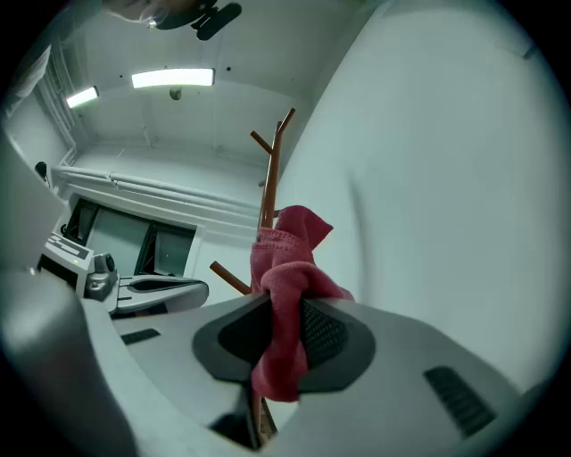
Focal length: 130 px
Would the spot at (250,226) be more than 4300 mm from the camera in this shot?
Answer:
nope
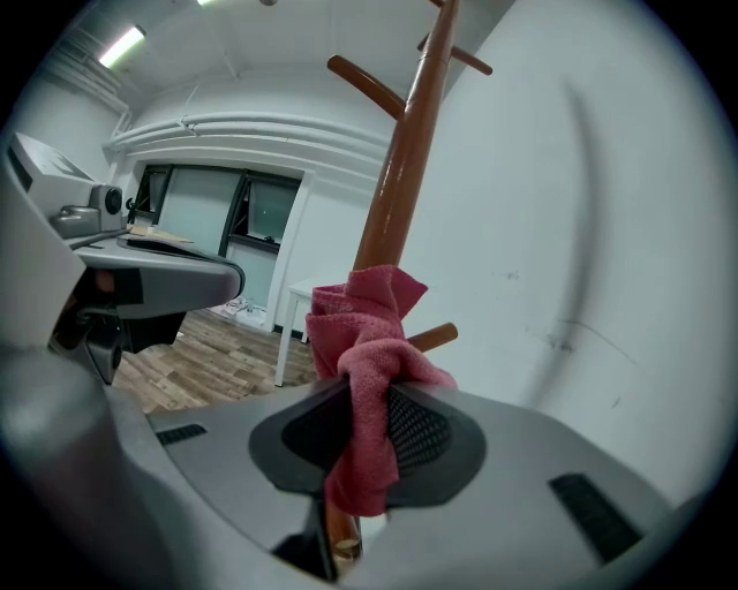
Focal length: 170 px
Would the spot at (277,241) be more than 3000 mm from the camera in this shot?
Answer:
nope
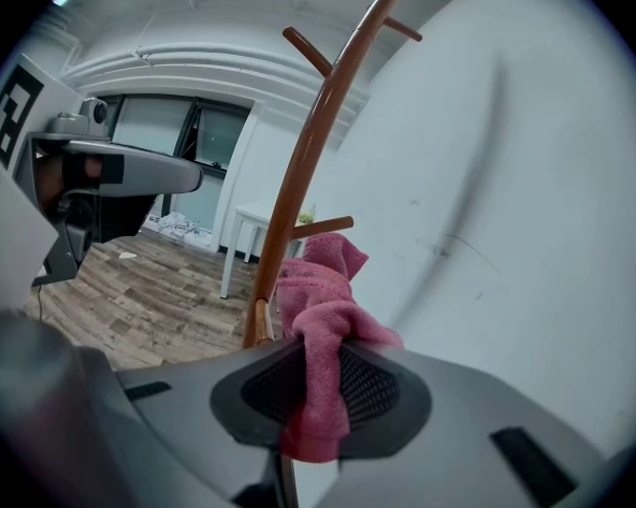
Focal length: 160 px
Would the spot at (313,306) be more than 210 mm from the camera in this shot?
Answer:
nope
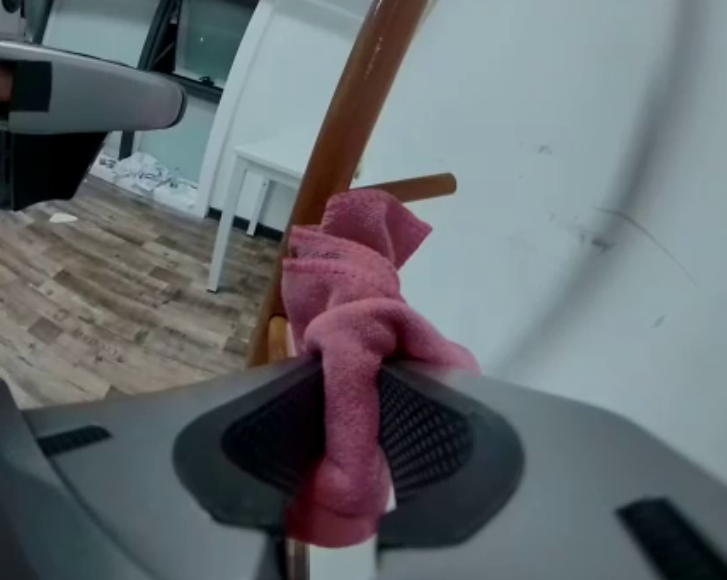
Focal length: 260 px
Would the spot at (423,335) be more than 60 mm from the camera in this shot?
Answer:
yep
